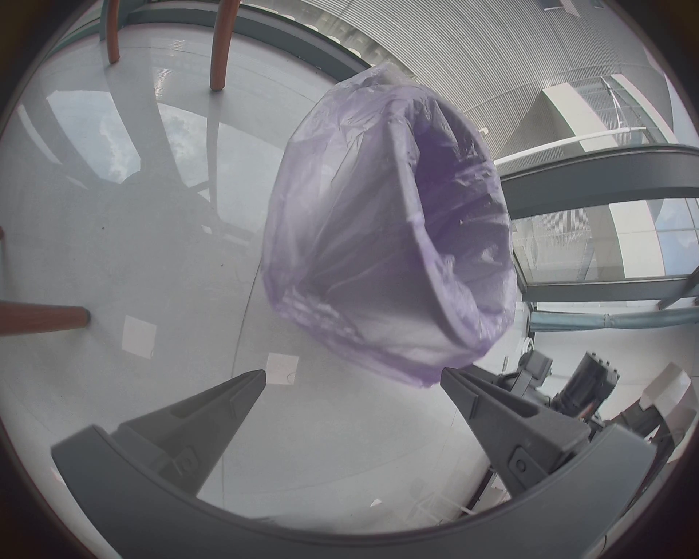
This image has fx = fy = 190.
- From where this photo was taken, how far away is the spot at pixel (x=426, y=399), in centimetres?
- Roughly 47.6 centimetres.
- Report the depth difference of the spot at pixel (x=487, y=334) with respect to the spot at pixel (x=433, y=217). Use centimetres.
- Roughly -9.9 centimetres.
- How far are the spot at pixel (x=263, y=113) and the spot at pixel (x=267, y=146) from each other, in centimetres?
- Roughly 7.7 centimetres.
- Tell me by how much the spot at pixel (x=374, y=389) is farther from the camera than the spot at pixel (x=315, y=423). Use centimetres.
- Roughly 7.8 centimetres.
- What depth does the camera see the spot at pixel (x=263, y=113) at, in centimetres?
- Roughly 25.1 centimetres.
